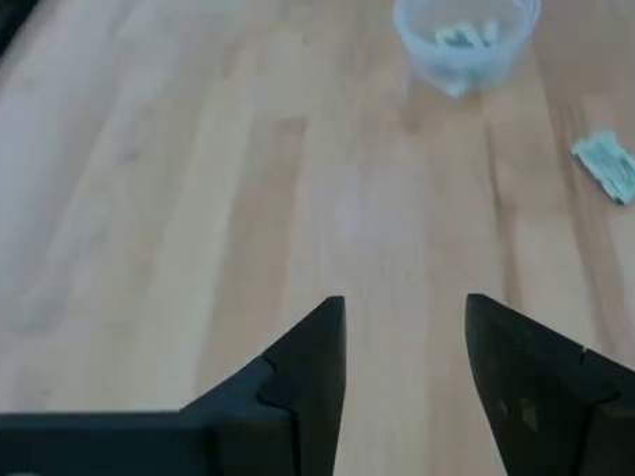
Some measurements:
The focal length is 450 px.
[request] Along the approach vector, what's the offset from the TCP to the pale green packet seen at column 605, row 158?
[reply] Around 207 millimetres to go.
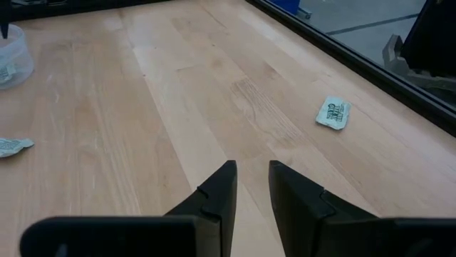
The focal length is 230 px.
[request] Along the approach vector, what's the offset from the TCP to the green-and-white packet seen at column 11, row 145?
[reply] Around 124 millimetres to go.
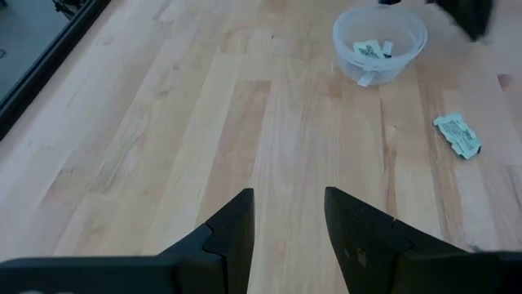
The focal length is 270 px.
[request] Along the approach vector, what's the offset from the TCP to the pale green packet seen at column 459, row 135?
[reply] Around 179 millimetres to go.
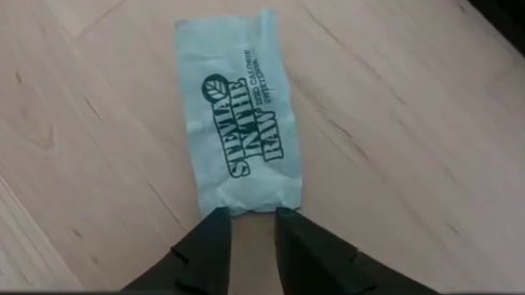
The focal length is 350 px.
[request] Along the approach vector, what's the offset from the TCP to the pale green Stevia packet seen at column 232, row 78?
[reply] Around 15 millimetres to go.
